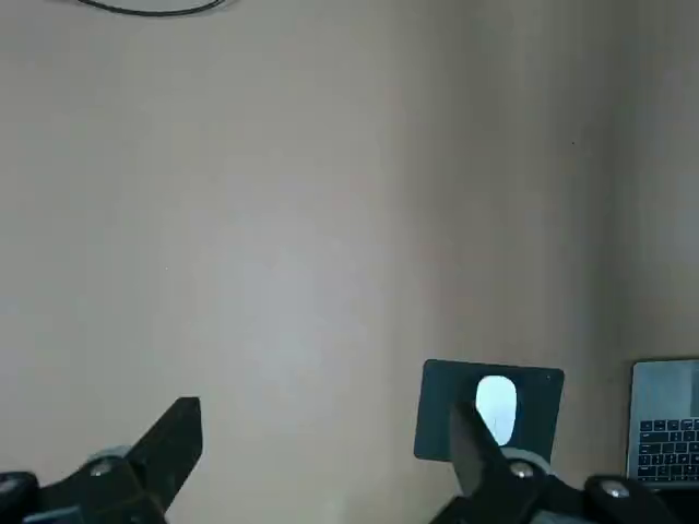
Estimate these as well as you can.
**Question:** What is the depth value of the surface at (x=15, y=298)? No need to be exact.
**Answer:** The camera is 62 cm from the surface at (x=15, y=298).

**Question:** how far away is the surface at (x=268, y=321) from the camera in this shot
No need to be exact.
**Answer:** Maybe 62 cm.

**Question:** Depth reading at the surface at (x=583, y=174)? No need to be exact.
**Answer:** It's about 57 cm away.

**Question:** Say how far the surface at (x=120, y=380) is from the surface at (x=15, y=298). No need to be exact.
**Answer:** Estimated: 19 cm.

